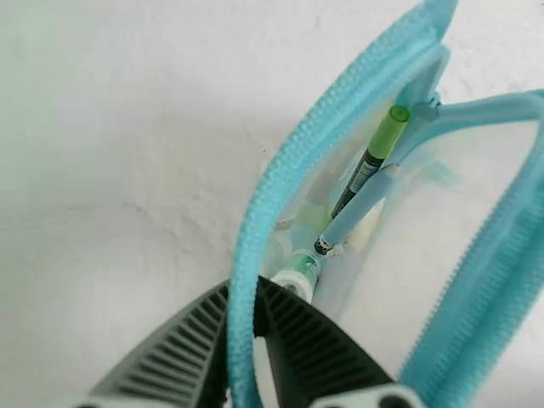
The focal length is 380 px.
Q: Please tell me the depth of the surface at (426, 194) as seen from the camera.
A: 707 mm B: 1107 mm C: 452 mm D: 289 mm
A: D
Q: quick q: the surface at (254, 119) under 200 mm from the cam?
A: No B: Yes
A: A
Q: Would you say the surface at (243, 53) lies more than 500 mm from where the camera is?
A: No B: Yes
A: A
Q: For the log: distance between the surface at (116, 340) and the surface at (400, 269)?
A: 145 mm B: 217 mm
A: B
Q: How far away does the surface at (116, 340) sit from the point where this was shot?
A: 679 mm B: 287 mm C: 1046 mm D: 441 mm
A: B
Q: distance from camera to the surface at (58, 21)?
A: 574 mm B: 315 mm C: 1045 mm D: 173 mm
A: B
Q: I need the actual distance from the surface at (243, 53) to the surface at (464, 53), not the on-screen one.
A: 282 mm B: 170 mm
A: B
